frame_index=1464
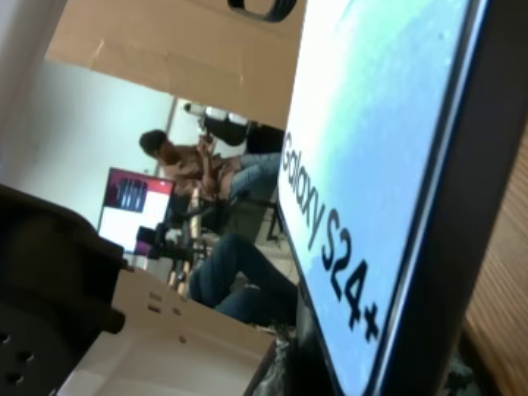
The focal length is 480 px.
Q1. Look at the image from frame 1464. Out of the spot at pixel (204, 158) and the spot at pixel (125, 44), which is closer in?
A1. spot at pixel (125, 44)

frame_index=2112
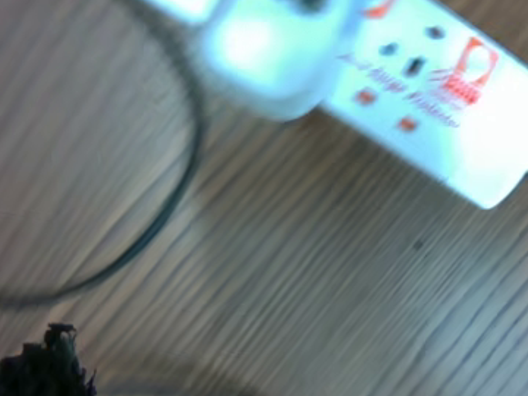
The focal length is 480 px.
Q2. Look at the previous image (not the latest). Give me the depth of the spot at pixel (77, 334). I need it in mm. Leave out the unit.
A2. 237

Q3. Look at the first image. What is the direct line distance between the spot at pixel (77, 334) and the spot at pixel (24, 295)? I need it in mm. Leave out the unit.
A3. 32

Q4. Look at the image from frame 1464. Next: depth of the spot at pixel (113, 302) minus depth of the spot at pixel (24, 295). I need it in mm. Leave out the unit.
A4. 35

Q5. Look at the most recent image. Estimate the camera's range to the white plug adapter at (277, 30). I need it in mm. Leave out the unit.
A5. 170

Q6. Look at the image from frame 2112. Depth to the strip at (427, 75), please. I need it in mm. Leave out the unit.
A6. 199

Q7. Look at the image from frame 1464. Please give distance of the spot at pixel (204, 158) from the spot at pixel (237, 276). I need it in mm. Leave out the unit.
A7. 1640

